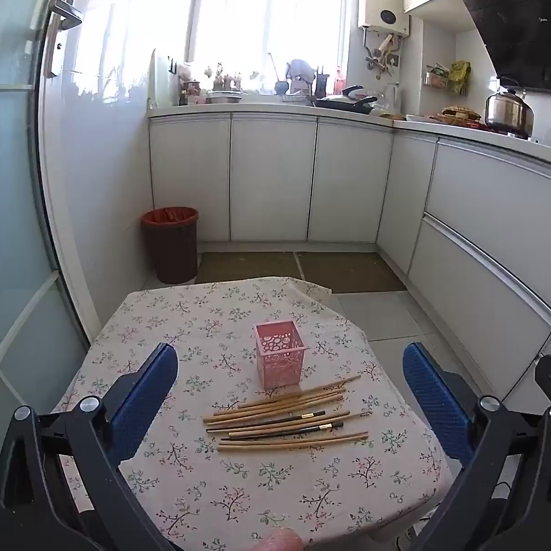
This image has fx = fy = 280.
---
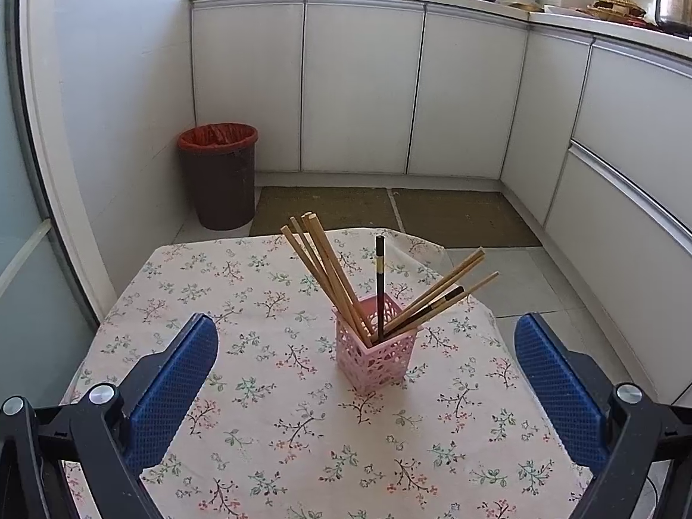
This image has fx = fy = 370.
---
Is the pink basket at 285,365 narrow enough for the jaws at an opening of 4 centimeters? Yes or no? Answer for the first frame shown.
No.

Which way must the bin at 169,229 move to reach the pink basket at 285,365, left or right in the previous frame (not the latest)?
right

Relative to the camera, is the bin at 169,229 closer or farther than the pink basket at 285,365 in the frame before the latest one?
farther

